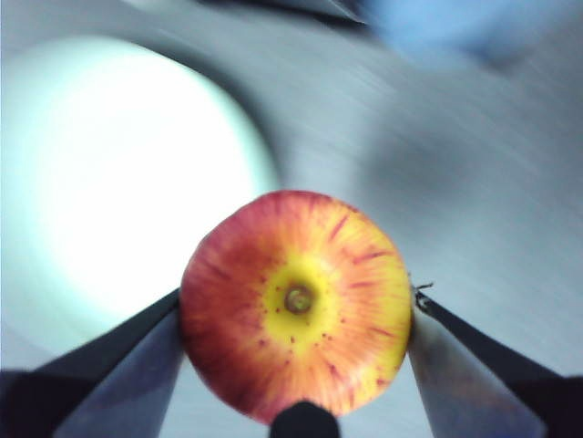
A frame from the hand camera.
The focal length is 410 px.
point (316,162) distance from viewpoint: 269 mm
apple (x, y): (297,302)
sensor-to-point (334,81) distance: 265 mm
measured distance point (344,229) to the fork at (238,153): Not in view
